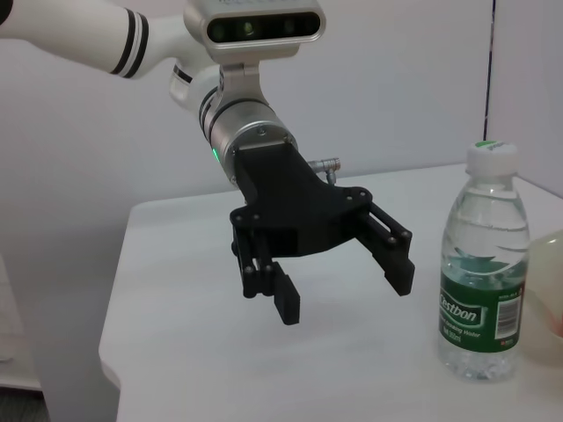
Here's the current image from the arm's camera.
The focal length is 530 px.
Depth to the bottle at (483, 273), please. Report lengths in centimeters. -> Roughly 37.3 centimeters.
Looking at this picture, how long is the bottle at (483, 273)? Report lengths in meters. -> About 0.178 meters.
